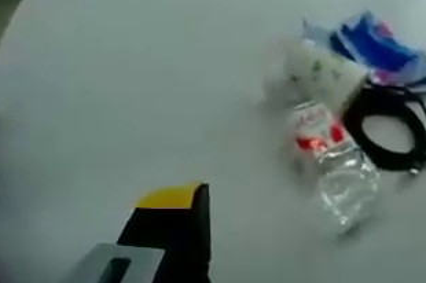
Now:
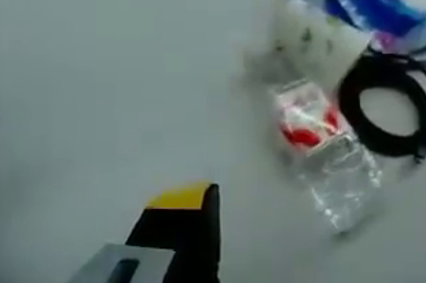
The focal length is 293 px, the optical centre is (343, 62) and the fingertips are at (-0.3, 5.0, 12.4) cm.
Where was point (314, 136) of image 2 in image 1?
[324, 143]
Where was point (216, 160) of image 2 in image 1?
[227, 171]
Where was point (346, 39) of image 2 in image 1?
[350, 70]
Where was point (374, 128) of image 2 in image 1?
[375, 146]
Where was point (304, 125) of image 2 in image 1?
[315, 135]
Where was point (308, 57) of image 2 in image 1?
[318, 83]
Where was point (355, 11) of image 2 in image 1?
[356, 52]
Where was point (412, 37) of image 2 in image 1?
[408, 72]
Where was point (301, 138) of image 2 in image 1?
[313, 145]
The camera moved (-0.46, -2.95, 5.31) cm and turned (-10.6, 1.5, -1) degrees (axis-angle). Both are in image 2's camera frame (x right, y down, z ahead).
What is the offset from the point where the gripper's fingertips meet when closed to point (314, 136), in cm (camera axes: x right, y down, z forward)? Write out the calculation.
Same point in image 1: (324, 143)
Lens distortion: small
With the camera's turn undone = (324, 143) rotated by (10.6, -1.5, 1) degrees = (316, 87)
Parallax in y = 87 - 136 = -49 px
Pixels from centre = 87 - 62 = 25 px
Depth = (focal length * move down - pixels from centre * move ahead) / parallax = (293 * (-2.95) - 25 * 5.31) / (-49) = (-864.35 - 132.75) / (-49) = -997.1 / (-49) = 20.3 cm
Right of the camera = (x - centre x) * depth / focal length = (314 - 343) * 20.3 / 293 = -2.0 cm
Down from the camera = (y - centre y) * depth / focal length = (136 - 62) * 20.3 / 293 = 5.1 cm
From the fingertips = (right, down, depth) - fingertips = (-2.0, 5.1, 20.3) - (-0.3, 5.0, 12.4) = (-1.7, 0.1, 7.9) cm
Between the fingers? no
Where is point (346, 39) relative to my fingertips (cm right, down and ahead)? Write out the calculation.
Same point in image 1: (350, 70)
Lens distortion: small
With the camera's turn undone = (350, 70) rotated by (10.6, -1.5, 1) degrees = (343, 15)
Parallax in y = 15 - 39 = -24 px
Pixels from centre = 15 - 62 = -47 px
Depth = (focal length * move down - pixels from centre * move ahead) / parallax = (293 * (-2.95) - (-47) * 5.31) / (-24) = (-864.35 - (-249.57)) / (-24) = -614.78 / (-24) = 25.6 cm
Right of the camera = (x - centre x) * depth / focal length = (346 - 343) * 25.6 / 293 = 0.3 cm
Down from the camera = (y - centre y) * depth / focal length = (39 - 62) * 25.6 / 293 = -2.0 cm
From the fingertips = (right, down, depth) - fingertips = (0.3, -2.0, 25.6) - (-0.3, 5.0, 12.4) = (0.6, -7.0, 13.2) cm
Between the fingers? no
